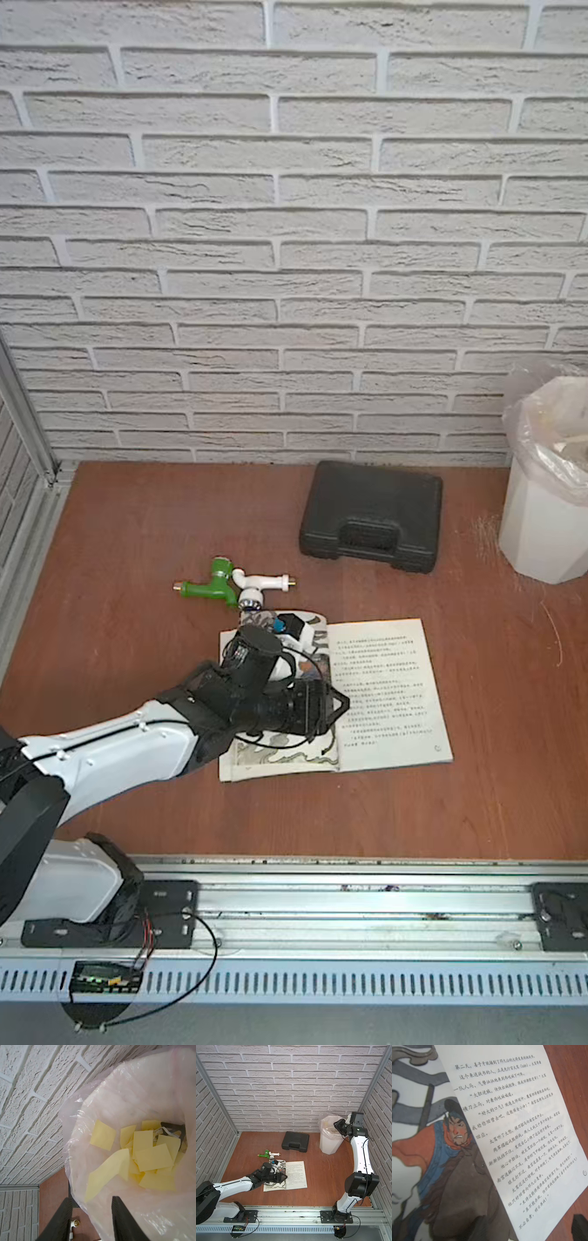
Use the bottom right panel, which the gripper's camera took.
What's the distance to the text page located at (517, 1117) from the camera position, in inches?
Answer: About 6.5 in.
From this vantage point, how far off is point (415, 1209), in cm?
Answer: About 9.2 cm.
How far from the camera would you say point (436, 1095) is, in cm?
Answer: About 10.6 cm.
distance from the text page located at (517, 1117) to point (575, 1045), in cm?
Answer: About 19.8 cm.
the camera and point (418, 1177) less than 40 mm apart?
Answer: No.
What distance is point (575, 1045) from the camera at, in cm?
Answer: About 23.2 cm.
